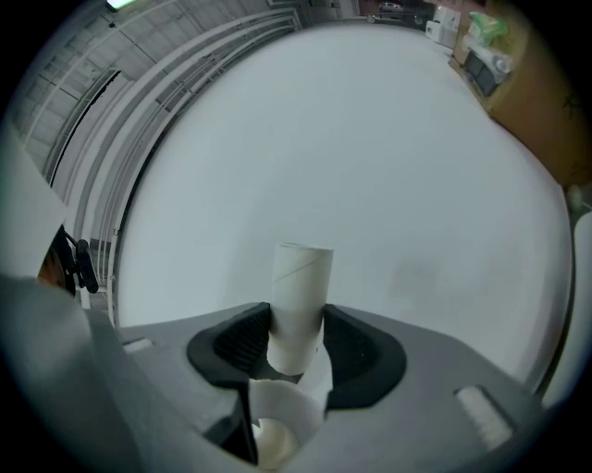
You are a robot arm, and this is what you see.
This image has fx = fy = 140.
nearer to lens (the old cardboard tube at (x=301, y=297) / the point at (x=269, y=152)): The old cardboard tube at (x=301, y=297).
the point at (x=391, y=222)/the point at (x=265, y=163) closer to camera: The point at (x=391, y=222).
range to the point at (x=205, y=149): 38.1 centimeters.
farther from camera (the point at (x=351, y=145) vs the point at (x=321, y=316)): The point at (x=351, y=145).
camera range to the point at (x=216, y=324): 6.2 centimeters.
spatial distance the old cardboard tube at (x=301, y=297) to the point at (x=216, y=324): 5.8 centimeters.
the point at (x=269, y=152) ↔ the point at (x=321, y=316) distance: 31.8 centimeters.
